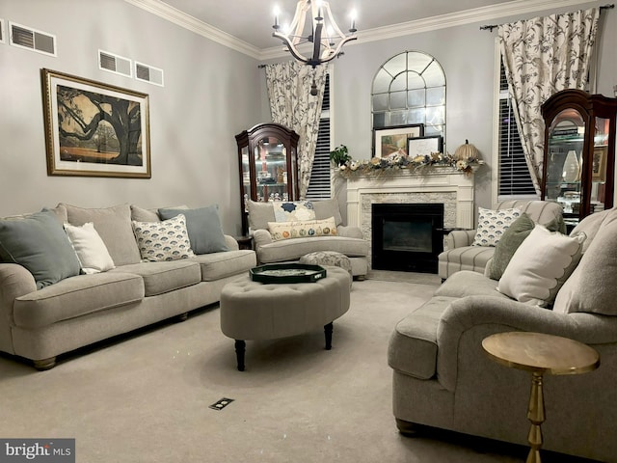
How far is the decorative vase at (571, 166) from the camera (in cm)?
442.6
